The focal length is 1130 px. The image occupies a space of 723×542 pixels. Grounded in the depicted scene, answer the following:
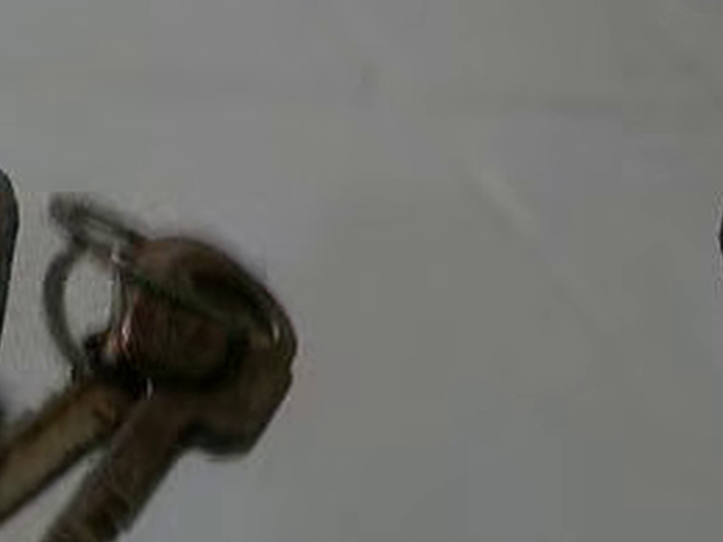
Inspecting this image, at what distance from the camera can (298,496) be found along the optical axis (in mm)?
130

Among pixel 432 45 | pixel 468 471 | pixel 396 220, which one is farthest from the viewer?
pixel 432 45

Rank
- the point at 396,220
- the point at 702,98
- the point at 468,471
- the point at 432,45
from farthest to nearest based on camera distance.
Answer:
the point at 702,98 > the point at 432,45 > the point at 396,220 > the point at 468,471

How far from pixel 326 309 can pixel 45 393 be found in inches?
1.61

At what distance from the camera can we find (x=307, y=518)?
0.129 metres

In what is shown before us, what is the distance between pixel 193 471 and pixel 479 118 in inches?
4.01

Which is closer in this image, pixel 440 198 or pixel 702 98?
pixel 440 198

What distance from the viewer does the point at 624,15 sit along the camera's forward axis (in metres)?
0.271

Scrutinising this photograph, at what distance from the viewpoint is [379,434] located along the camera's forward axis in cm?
14.1

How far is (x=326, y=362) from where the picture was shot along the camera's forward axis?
14.4 centimetres

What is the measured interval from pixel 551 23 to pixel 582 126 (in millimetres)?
39

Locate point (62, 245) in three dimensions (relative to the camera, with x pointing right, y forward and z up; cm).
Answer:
(-3.7, 13.5, 0.3)

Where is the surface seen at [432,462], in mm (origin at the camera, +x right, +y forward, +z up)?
(8, 143, -23)

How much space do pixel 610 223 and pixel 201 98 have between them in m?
0.077

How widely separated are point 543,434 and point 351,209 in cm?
4.2

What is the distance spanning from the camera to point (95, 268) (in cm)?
13.6

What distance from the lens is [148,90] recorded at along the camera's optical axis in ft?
0.540

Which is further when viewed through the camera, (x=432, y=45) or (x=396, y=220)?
(x=432, y=45)

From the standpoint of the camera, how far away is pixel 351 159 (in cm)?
17.8

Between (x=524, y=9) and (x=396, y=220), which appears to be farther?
(x=524, y=9)

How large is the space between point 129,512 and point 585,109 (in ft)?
0.460

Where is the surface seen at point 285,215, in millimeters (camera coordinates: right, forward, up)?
(-11, 159, 8)

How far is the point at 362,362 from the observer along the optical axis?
147mm
